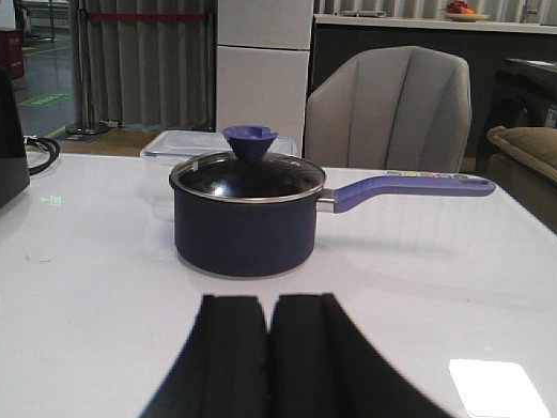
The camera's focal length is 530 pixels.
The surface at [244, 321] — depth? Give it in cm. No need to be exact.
~10 centimeters
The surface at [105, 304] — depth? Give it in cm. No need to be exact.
~49 centimeters
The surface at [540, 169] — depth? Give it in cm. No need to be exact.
~155 centimeters
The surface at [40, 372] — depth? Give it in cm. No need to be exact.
~40 centimeters
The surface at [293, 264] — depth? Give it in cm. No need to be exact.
~57 centimeters
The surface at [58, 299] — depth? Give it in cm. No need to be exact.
~50 centimeters
